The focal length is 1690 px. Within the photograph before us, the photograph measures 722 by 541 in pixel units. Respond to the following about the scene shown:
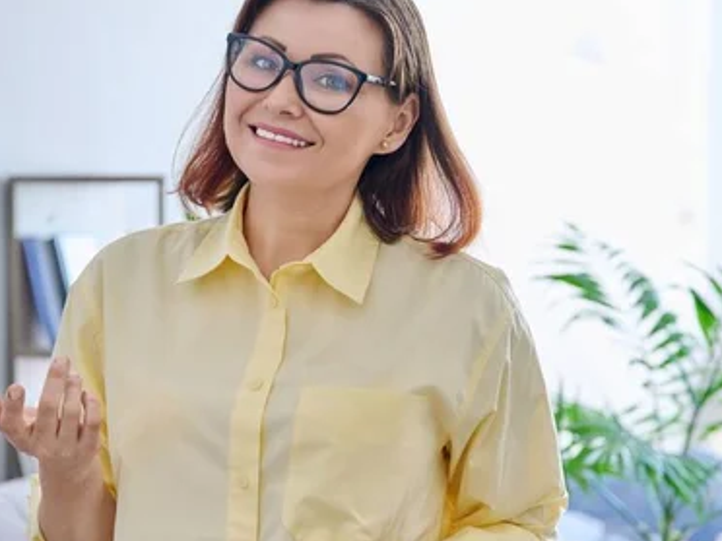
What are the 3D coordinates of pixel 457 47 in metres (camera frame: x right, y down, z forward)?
(0.21, -0.50, 3.76)

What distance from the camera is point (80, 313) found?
1.36 metres

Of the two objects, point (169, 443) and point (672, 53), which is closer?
point (169, 443)

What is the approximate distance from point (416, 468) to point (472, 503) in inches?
3.4

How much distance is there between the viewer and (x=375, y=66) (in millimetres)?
1304

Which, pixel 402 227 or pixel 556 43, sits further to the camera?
pixel 556 43

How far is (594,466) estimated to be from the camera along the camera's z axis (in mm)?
2540

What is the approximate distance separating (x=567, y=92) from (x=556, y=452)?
2.94 meters

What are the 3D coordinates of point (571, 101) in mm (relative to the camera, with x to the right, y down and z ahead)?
(526, -422, 4247)

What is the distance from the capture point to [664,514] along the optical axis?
8.54 ft

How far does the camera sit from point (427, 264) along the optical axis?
4.46 feet

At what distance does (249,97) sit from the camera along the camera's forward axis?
127 centimetres

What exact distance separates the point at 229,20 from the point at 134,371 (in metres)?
1.86

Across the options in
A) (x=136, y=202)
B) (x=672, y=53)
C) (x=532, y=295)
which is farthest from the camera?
(x=672, y=53)

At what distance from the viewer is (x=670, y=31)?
15.5ft

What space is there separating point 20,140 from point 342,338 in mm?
1514

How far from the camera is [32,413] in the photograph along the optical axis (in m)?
1.23

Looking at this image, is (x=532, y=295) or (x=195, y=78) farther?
(x=532, y=295)

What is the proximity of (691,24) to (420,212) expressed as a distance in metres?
3.60

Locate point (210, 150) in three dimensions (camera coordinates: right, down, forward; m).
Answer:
(-0.13, -0.10, 1.42)

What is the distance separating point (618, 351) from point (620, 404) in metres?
0.16

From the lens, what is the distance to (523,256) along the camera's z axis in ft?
13.2

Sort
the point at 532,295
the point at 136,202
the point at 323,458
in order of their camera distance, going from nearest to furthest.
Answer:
the point at 323,458
the point at 136,202
the point at 532,295
